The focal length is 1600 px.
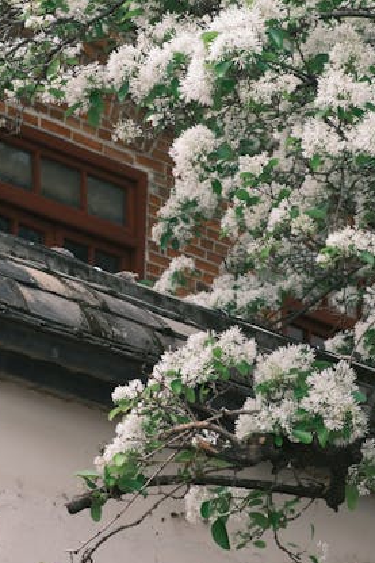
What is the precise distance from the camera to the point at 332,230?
801cm

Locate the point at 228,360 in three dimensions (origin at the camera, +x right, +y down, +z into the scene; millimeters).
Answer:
(164, 319, 6435)

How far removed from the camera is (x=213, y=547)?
752cm

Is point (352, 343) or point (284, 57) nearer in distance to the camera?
point (284, 57)

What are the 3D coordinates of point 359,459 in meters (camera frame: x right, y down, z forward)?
(0.72, 0.75, 6.69)

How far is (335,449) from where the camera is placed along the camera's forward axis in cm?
658

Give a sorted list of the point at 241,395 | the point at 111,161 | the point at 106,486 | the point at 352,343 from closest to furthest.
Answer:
the point at 106,486, the point at 241,395, the point at 352,343, the point at 111,161

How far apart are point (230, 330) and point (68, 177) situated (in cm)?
625

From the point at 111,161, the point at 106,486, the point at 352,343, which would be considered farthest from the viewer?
the point at 111,161

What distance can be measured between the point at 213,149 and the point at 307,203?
0.54m

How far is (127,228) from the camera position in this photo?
12817 millimetres

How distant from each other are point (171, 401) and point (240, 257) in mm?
3879

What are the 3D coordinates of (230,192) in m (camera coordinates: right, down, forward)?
(0.22, -0.46, 8.21)

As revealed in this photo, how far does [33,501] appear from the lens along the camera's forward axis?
6.95 metres

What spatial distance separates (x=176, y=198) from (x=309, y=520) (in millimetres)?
2385

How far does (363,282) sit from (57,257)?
2699mm

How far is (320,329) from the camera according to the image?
13.8 metres

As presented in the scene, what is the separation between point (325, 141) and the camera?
691 centimetres

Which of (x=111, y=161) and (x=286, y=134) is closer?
(x=286, y=134)

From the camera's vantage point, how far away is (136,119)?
12.7 metres

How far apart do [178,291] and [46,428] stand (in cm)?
532

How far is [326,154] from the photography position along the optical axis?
6914 millimetres

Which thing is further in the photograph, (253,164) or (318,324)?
(318,324)
